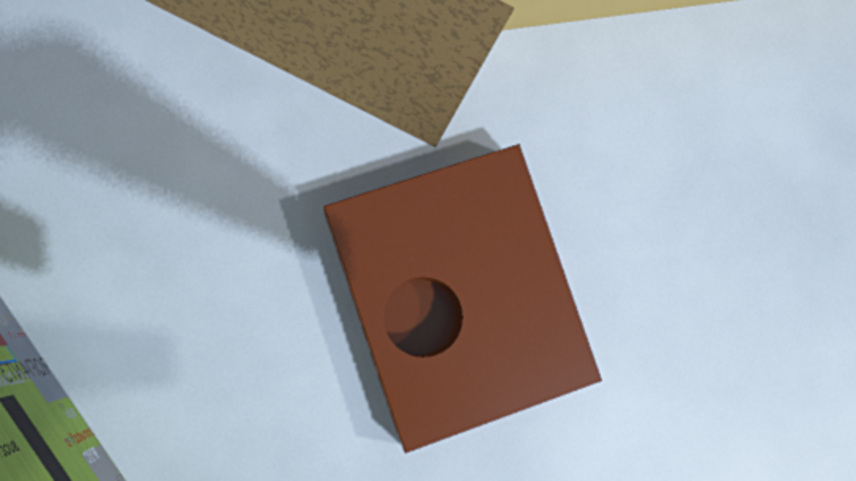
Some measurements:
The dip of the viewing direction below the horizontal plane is 81 deg.
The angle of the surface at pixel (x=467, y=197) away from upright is 90 deg.
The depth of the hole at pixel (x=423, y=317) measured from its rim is 1.6 centimeters.
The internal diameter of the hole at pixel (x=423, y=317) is 2.4 centimeters.
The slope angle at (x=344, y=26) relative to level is 79 deg.
